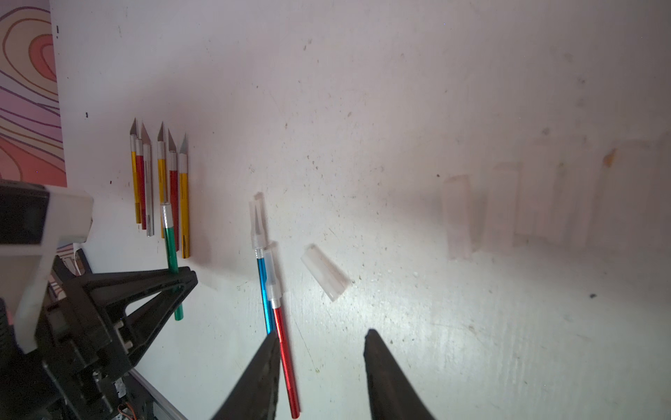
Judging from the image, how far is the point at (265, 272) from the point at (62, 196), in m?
Around 0.145m.
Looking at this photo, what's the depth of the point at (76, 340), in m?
Around 0.152m.
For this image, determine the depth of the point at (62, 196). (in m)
Around 0.150m.
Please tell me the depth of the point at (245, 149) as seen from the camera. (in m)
Around 0.223m.
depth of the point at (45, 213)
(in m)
Around 0.145m.
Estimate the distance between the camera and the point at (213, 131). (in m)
Around 0.244m.
